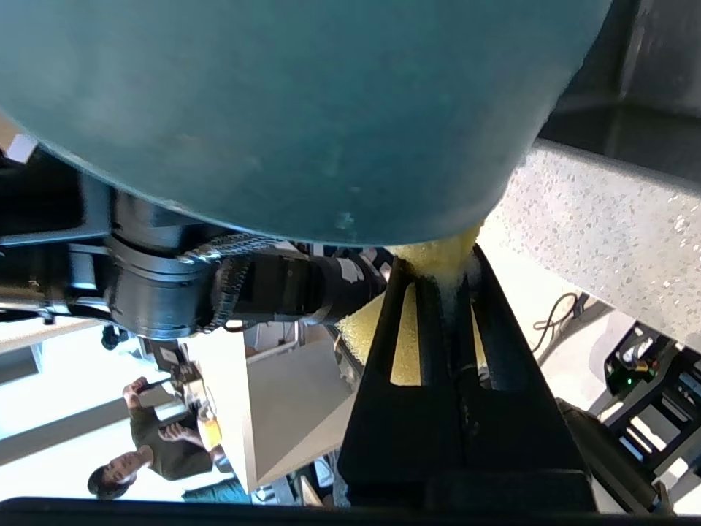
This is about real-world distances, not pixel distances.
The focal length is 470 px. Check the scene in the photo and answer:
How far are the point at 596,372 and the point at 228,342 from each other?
1004mm

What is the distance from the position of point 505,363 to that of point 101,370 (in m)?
5.36

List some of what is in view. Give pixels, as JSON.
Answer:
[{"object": "bowl", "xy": [276, 110]}, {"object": "sponge", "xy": [436, 255]}]

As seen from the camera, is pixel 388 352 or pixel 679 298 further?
pixel 679 298

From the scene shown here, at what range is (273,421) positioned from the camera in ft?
6.00

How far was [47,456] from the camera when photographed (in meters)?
3.94

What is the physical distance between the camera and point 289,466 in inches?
66.65

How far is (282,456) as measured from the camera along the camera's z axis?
170.4 centimetres

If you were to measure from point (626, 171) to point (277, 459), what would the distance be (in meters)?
1.65

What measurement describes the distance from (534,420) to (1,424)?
17.032ft

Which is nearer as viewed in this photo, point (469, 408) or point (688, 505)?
point (469, 408)

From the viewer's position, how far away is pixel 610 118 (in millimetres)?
418

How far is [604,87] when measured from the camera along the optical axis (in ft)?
1.52

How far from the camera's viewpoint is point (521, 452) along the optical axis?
0.243 feet

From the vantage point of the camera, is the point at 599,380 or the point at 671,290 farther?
the point at 599,380

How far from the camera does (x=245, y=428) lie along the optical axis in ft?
4.91

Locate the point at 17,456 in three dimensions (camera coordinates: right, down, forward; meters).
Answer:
(-2.563, 1.503, 3.875)

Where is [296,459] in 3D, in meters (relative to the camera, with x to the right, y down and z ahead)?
(-0.192, 0.711, 1.724)
